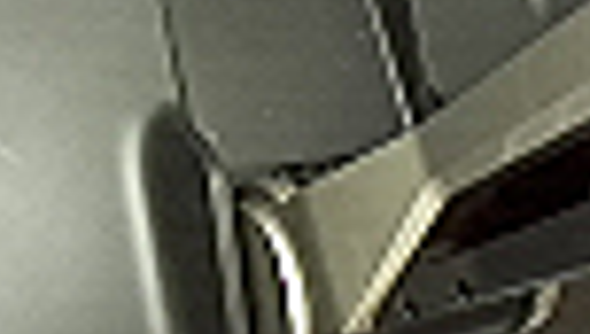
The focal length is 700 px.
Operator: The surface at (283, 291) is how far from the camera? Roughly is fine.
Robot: ~0.34 meters.
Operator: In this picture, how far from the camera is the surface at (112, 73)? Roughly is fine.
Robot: ~0.41 meters.
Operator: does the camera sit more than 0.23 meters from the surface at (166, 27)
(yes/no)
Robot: Yes.
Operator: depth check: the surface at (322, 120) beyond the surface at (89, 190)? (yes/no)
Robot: Yes.
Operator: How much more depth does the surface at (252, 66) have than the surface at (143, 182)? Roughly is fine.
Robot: ~0.09 meters.
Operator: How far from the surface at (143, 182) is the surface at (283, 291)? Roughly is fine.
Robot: ~0.11 meters.
